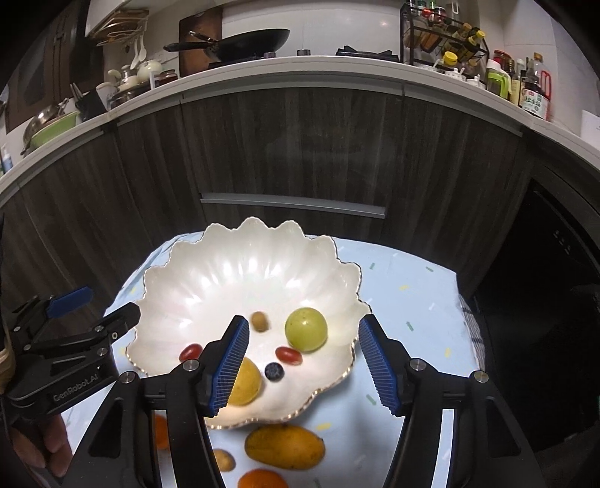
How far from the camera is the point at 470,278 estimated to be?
2.174ft

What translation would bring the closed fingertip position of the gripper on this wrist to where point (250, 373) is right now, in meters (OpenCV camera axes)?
(-0.051, 0.070, 0.063)

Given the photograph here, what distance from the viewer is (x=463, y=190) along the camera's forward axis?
49.4cm

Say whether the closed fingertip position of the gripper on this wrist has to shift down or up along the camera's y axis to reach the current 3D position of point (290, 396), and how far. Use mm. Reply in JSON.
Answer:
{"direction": "down", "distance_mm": 98}

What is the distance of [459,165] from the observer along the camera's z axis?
17.92 inches

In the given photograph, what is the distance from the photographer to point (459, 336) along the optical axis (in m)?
0.246

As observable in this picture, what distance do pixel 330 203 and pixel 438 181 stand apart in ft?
1.002

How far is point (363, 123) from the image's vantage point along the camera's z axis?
46.0cm

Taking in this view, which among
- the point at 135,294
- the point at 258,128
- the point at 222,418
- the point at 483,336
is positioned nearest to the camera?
the point at 222,418

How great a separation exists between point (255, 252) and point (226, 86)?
0.457 m

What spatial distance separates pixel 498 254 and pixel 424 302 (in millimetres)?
499

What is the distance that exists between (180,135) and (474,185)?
2.796 ft

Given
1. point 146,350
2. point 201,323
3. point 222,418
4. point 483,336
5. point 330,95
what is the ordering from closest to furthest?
point 222,418
point 146,350
point 201,323
point 330,95
point 483,336

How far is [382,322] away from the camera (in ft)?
0.941

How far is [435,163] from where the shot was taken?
0.474 meters

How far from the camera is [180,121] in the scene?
1.700 feet

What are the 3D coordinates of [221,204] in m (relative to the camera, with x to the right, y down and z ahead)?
(-0.267, -0.176, 0.701)

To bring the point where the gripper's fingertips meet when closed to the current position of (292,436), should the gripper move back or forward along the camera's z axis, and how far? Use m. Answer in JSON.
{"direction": "forward", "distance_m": 0.034}

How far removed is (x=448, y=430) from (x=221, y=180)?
0.761m

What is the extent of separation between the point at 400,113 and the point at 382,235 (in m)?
0.357

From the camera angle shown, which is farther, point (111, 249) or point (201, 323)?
point (111, 249)

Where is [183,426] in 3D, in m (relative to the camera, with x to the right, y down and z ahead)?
(-0.034, 0.048, 0.046)

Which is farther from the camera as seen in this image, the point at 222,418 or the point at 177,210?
the point at 177,210

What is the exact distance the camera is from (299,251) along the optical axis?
1.071 ft

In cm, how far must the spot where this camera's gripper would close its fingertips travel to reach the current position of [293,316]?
12.0

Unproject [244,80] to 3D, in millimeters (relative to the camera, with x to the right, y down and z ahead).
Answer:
(-146, -437, 428)
